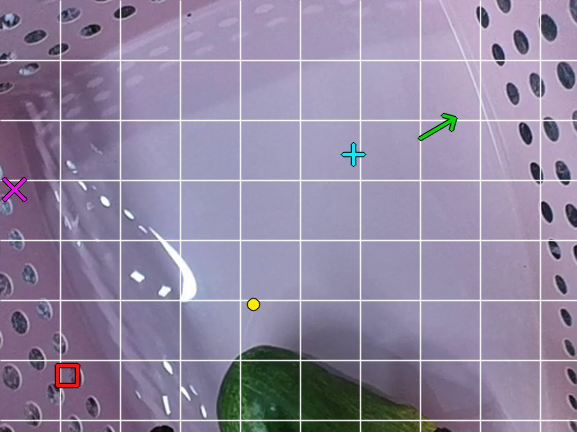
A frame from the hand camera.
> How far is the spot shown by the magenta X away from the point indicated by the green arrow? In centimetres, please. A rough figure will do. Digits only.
18
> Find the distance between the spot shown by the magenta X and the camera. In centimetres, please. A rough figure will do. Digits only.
14
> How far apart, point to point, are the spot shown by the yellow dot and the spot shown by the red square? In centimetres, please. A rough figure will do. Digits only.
8
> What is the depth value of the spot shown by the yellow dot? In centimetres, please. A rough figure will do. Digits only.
16
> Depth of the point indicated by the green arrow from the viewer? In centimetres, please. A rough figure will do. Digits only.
15
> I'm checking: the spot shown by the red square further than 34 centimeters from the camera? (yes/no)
no
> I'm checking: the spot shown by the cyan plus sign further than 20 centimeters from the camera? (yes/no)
no
